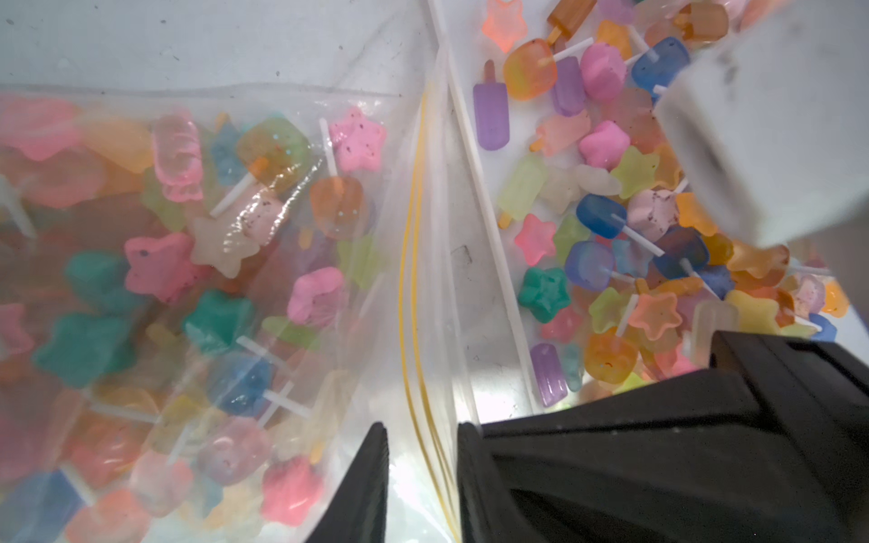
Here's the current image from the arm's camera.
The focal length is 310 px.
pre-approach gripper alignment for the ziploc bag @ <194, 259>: 81 mm left; 43 mm up
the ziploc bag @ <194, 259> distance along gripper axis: 33 mm
